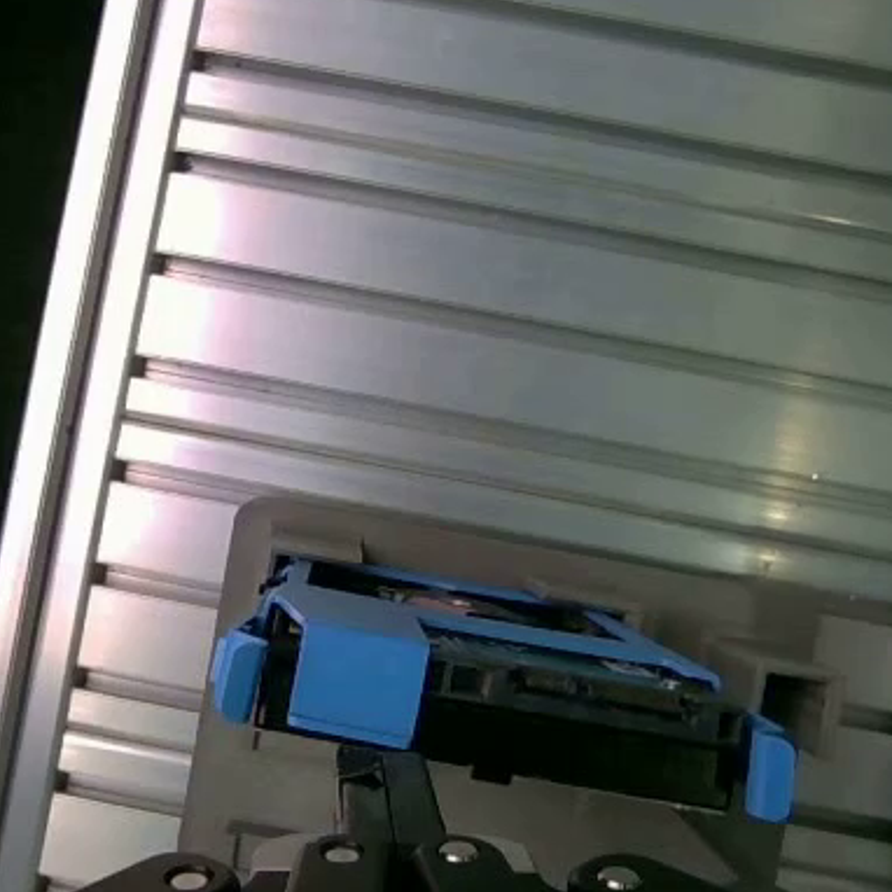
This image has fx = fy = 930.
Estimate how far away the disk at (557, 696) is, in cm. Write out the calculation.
Physical size ≈ 11.3 cm
Edge pixels: (231, 634), (793, 741)
Size in the image = √((793 − 231)² + (741 − 634)²) = 572 px
Depth = focal length × physical size / size in the image = 930 × 11.3 / 572 = 18.4 cm
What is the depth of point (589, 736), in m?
0.19
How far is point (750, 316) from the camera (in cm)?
34.7
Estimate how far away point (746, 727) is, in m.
0.19
